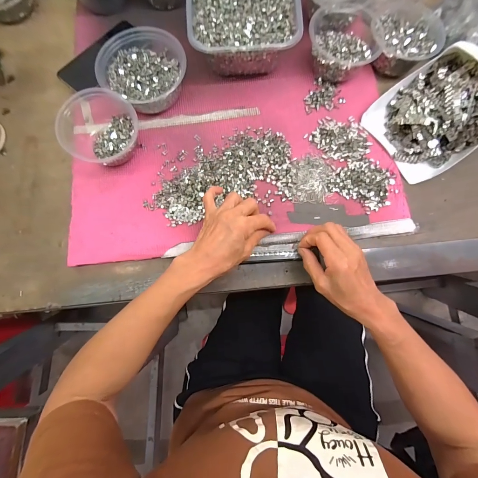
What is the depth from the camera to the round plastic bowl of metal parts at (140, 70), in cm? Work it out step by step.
Opposite edges: (94, 69), (186, 69)
True size across the view: about 15.0 cm
Size in pixels = 186 - 94 = 92 px
Focal length: about 270 px
Depth = focal length * true size / size in pixels = 270 * 15.0 / 92 = 44.0 cm
